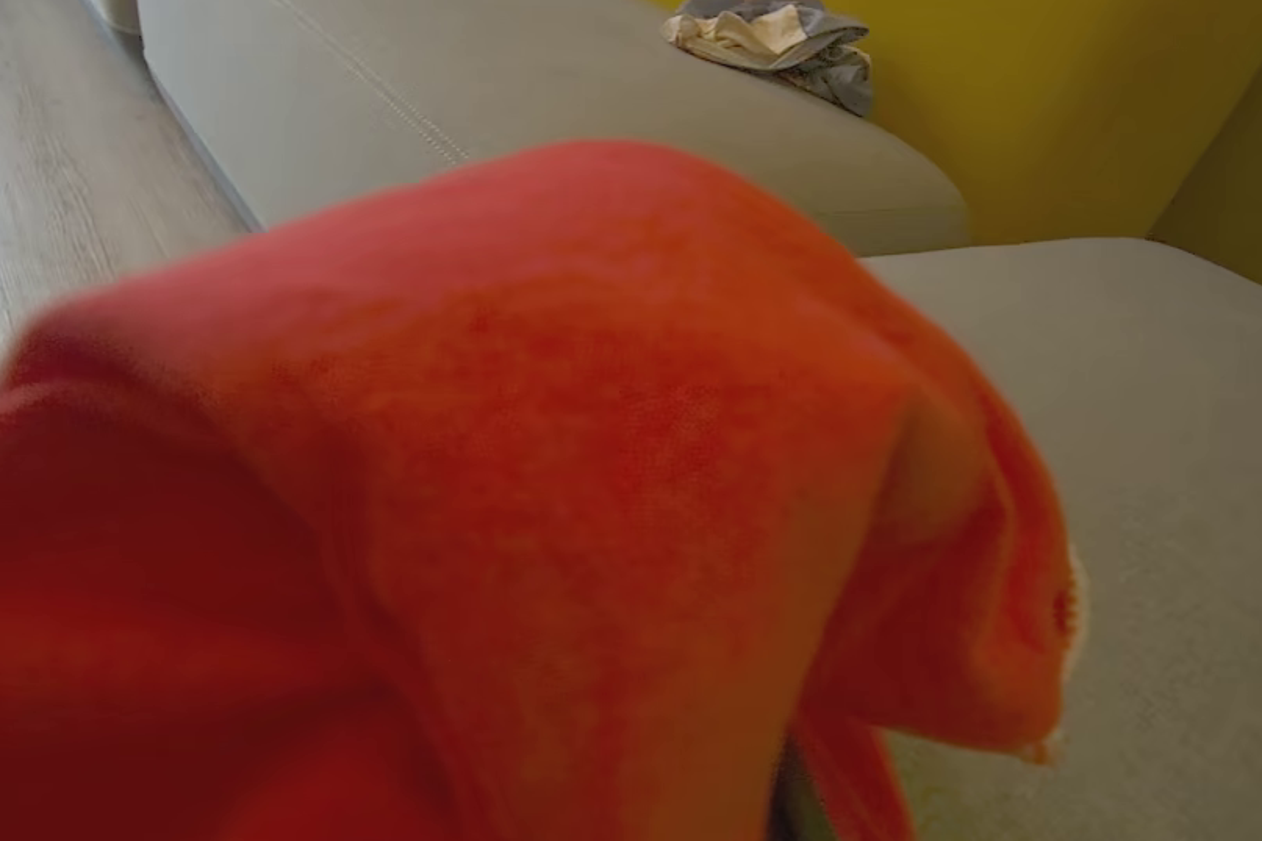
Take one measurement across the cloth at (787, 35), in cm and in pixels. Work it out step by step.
Actual size ≈ 17.2 cm
Endpoints: (689, 0), (868, 65)
Size in pixels = √((868 - 689)² + (65 - 0)²) = 190 px
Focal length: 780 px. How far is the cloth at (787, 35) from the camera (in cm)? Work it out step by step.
Depth = focal length · actual size / size in pixels = 780 · 17.2 / 190 = 70.6 cm
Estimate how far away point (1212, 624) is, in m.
0.249
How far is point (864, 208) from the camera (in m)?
0.576
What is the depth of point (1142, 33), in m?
0.639
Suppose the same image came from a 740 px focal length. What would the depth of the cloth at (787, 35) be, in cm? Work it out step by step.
Depth = focal length · actual size / size in pixels = 740 · 17.2 / 190 = 67.0 cm
